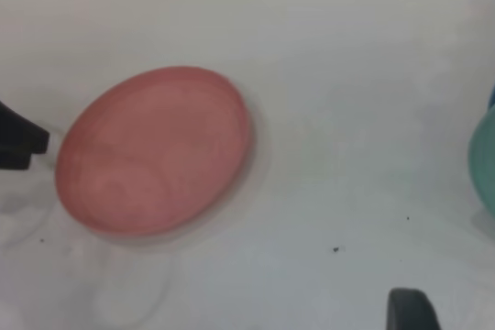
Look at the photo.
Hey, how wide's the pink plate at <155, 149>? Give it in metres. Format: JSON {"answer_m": 0.205}
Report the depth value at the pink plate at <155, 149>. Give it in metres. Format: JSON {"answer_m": 0.575}
